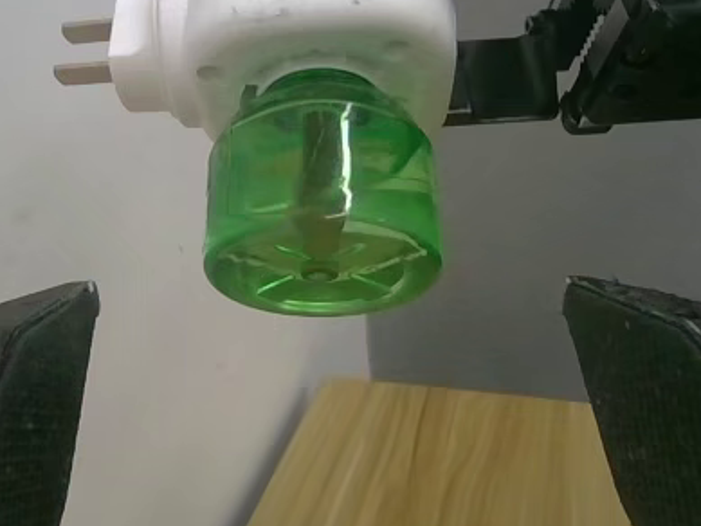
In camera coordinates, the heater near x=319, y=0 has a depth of 10.5 centimetres.
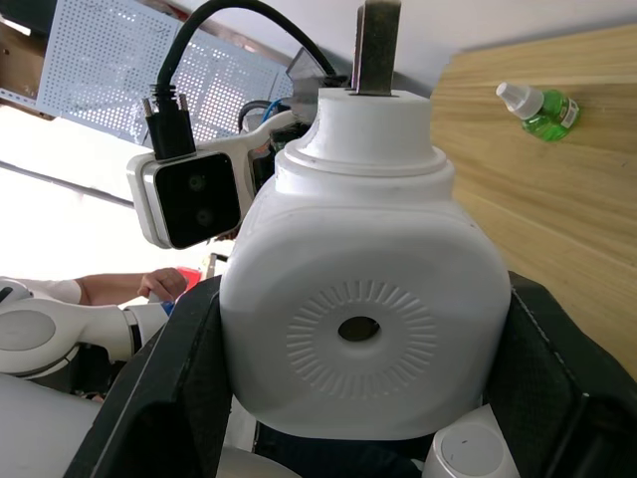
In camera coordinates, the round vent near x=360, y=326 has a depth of 7.9 centimetres.
